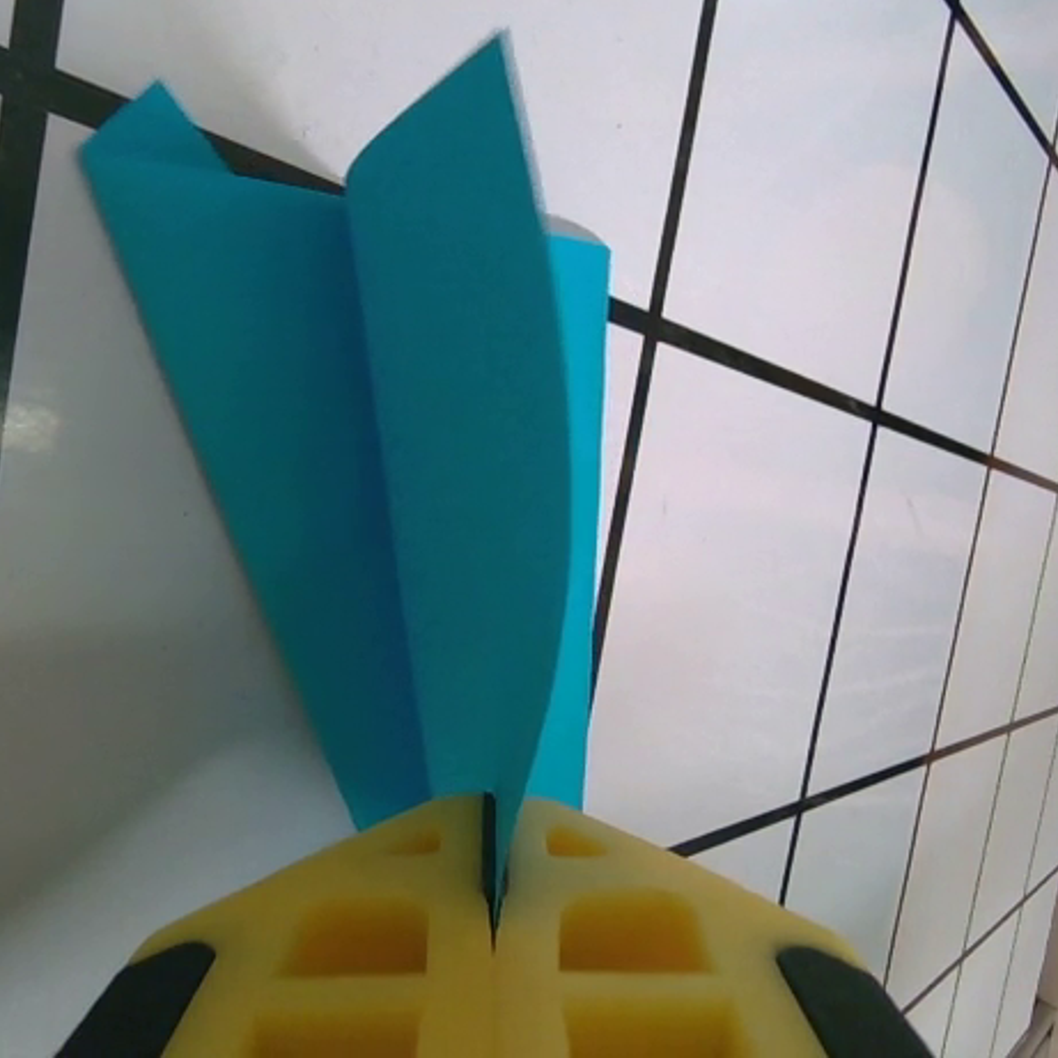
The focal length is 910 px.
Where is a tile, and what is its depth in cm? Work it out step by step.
Position in the image: (740, 524)
Edge pixels: (677, 841), (764, 385)
Apparent size = √((764 − 677)² + (841 − 385)²) = 464 px
Physical size ≈ 9.5 cm
Depth = focal length × physical size ÷ apparent size = 910 × 9.5 ÷ 464 = 18.6 cm
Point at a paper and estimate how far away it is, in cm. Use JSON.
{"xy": [382, 352], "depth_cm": 9.2}
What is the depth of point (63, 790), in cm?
9.3
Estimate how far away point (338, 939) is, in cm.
7.2
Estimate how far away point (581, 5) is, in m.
0.127
